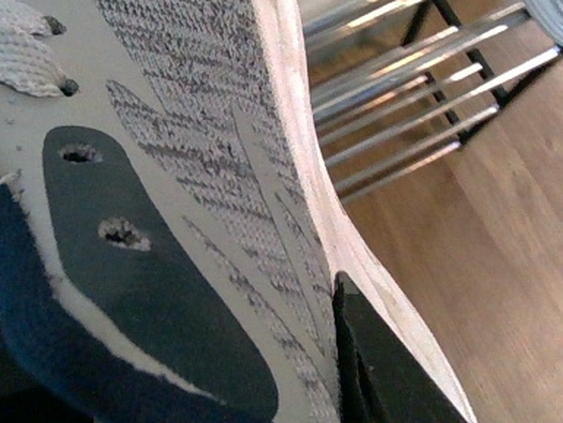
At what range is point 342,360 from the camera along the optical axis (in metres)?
0.08

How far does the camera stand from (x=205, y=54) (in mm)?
95

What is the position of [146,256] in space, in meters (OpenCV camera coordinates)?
(-0.015, 0.005, 0.066)

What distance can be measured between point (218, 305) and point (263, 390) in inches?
0.44

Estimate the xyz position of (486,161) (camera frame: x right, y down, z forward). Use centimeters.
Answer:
(28.2, -6.9, 81.3)

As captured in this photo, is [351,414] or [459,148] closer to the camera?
[351,414]

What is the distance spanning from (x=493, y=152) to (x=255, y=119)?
0.78m

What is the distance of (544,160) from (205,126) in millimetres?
814

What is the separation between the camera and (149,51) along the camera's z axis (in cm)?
8.8

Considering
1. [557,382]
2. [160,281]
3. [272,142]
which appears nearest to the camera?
[160,281]

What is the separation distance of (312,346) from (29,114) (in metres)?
0.05

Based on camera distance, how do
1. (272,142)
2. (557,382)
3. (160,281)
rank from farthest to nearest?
1. (557,382)
2. (272,142)
3. (160,281)

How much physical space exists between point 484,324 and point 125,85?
2.487ft

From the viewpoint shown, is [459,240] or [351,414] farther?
[459,240]

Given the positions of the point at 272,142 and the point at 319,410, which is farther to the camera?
the point at 272,142

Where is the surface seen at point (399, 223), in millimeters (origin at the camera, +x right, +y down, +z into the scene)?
(160, 15, 801)

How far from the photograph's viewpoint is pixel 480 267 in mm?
783

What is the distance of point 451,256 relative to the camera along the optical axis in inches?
31.09

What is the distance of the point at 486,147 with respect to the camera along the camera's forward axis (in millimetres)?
818

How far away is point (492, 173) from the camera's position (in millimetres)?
809

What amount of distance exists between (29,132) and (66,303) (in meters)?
0.02

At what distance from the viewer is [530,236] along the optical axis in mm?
787

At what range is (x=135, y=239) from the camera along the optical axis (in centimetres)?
6.6
